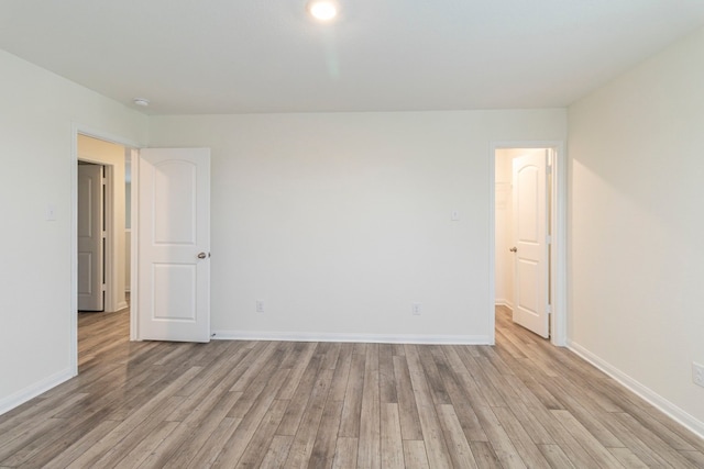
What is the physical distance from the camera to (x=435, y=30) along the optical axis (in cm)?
204

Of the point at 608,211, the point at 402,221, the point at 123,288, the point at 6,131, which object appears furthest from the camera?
the point at 123,288

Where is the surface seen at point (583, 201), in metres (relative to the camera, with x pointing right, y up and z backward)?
(2.18, 0.31, -3.18)

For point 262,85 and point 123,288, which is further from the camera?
point 123,288

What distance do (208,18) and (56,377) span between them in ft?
9.33

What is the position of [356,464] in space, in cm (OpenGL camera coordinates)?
(3, -119, -175)

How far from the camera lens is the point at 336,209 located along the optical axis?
3.60m

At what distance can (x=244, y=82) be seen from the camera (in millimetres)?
2811

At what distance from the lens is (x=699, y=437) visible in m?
1.97

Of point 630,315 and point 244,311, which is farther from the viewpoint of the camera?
point 244,311

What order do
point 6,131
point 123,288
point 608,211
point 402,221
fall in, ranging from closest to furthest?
point 6,131, point 608,211, point 402,221, point 123,288

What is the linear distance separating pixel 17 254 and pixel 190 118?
203cm

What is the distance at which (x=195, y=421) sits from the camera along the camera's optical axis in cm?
213

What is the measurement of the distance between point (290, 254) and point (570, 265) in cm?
285

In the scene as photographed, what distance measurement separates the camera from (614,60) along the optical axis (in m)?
2.45

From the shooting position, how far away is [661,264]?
2.30 m

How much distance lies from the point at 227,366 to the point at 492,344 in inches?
102

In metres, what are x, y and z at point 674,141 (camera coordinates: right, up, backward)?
(2.12, 0.61, -2.22)

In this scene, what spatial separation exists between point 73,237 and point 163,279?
97 centimetres

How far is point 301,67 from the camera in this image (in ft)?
8.33

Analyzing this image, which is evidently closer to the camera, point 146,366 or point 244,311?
point 146,366

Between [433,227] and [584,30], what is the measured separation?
1976 mm

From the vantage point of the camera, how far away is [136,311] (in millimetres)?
3611
